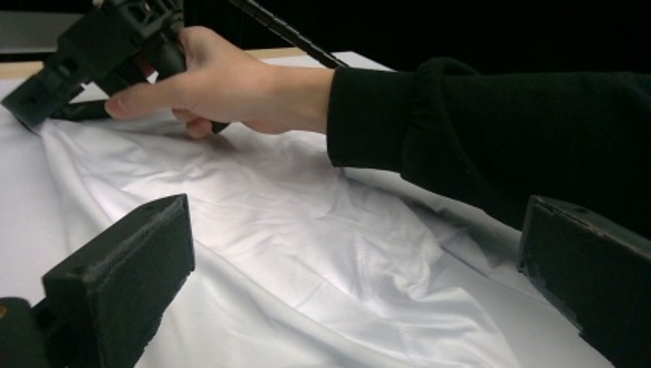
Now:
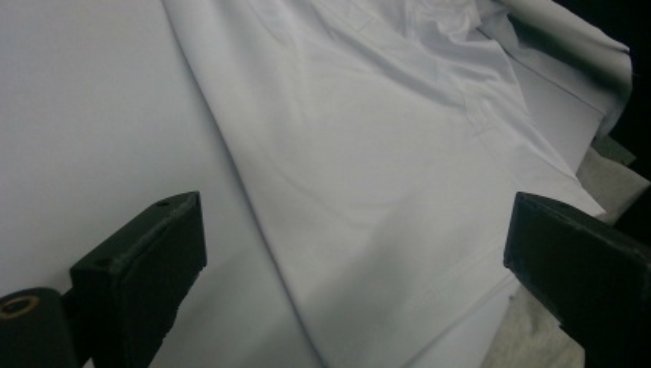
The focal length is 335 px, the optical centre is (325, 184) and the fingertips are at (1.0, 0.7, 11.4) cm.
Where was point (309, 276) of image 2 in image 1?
out of view
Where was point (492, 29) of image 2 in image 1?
[456, 250]
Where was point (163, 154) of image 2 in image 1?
out of view
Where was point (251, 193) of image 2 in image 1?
out of view
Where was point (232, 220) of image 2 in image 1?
out of view
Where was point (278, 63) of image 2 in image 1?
out of view
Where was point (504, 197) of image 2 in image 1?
out of view
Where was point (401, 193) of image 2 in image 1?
out of view
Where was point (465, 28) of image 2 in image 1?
[425, 276]
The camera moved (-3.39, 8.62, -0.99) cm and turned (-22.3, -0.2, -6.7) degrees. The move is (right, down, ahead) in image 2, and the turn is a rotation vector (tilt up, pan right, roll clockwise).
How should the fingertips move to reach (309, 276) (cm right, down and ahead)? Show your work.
In image 1: out of view, so can't triangulate
Depth: about 12.2 cm
Right of the camera = (x - centre x) * depth / focal length = (309 - 325) * 12.2 / 335 = -0.6 cm
Down from the camera = (y - centre y) * depth / focal length = (276 - 184) * 12.2 / 335 = 3.4 cm
Offset = (right, down, depth) - fingertips = (-0.6, 3.4, 12.2) - (1.0, 0.7, 11.4) = (-1.6, 2.7, 0.8) cm
Would the fingertips close on that exact spot? no
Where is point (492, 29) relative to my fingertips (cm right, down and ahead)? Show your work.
In image 1: (456, 250)
Lens distortion: small
Corrected for the turn = (456, 250) rotated by (22.3, 0.2, 6.7) degrees = (455, 133)
Disparity in y = 133 - 29 = 104 px
Pixels from centre = 133 - 184 = -51 px
Depth = (focal length * move down - pixels from centre * move ahead) / disparity = (335 * 8.62 - (-51) * (-0.99)) / 104 = (2887.7 - 50.49) / 104 = 2837.21 / 104 = 27.3 cm
Right of the camera: about 13.7 cm
Down from the camera: about -12.8 cm
Offset = (right, down, depth) - fingertips = (13.7, -12.8, 27.3) - (1.0, 0.7, 11.4) = (12.7, -13.5, 15.9) cm
Would the fingertips close on that exact spot? no
